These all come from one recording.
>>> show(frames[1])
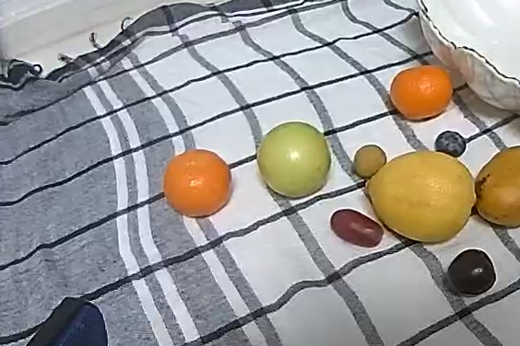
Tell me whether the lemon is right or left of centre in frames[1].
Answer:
right
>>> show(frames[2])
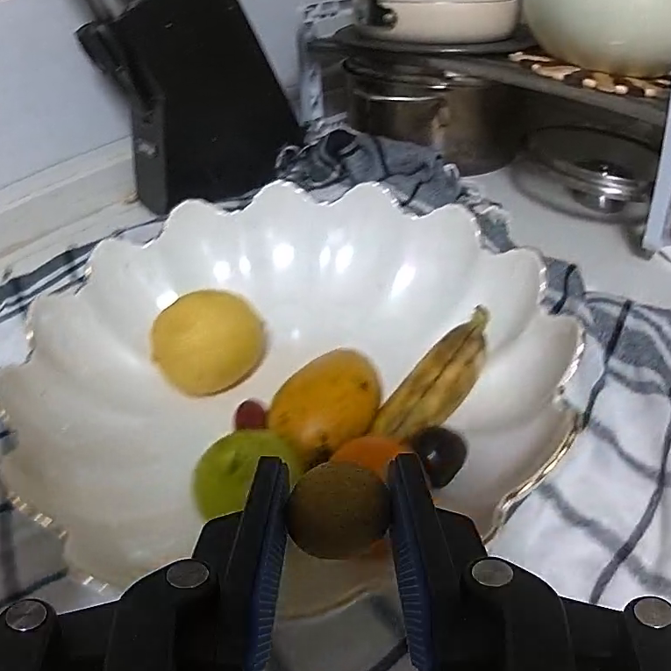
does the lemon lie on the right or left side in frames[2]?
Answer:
left
